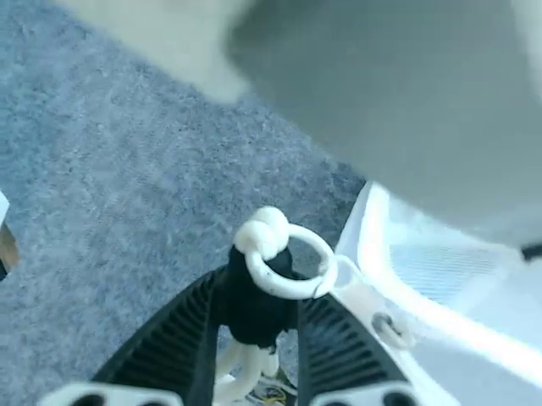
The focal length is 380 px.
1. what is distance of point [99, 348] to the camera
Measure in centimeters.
19
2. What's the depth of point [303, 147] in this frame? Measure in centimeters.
28
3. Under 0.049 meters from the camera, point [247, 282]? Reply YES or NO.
NO
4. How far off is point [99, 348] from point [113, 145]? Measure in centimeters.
12
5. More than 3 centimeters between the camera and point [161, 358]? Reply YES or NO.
YES
